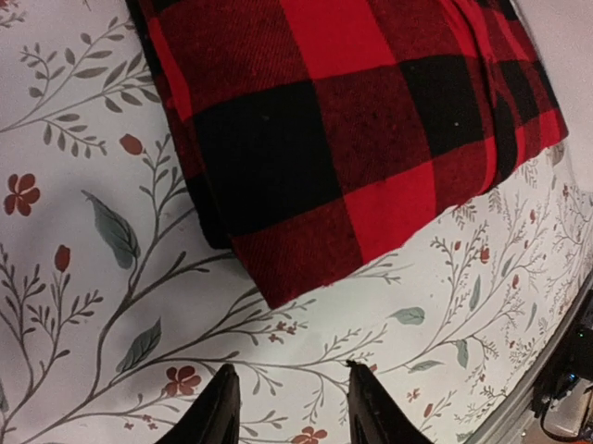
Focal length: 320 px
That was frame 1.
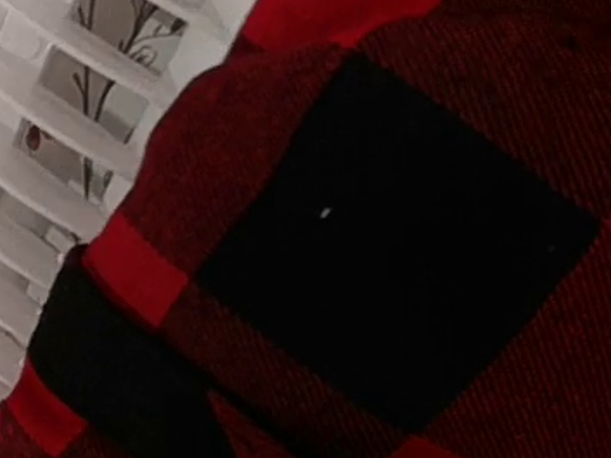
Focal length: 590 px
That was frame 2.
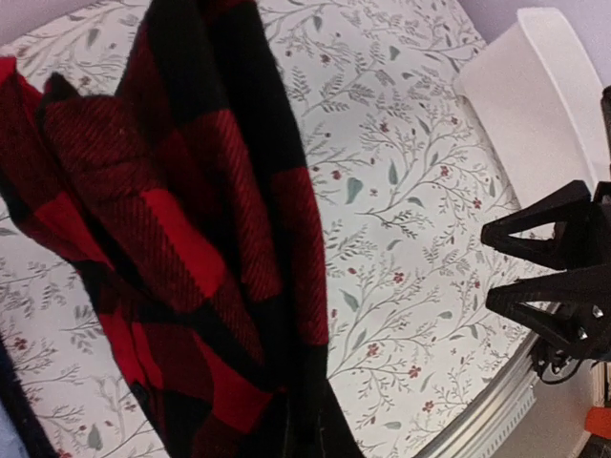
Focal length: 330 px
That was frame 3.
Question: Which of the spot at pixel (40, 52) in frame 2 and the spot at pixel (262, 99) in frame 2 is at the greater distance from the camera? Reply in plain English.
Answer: The farther one is the spot at pixel (40, 52) in frame 2.

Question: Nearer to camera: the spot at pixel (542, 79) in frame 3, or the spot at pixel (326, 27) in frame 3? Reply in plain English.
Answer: The closer one is the spot at pixel (542, 79) in frame 3.

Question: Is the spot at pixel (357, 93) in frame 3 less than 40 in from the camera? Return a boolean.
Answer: True

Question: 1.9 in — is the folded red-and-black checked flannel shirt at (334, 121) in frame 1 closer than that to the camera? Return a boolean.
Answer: False

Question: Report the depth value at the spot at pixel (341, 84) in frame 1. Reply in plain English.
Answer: Its depth is about 3.7 in.

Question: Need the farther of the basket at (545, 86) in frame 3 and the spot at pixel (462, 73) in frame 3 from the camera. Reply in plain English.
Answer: The spot at pixel (462, 73) in frame 3, it's more distant.

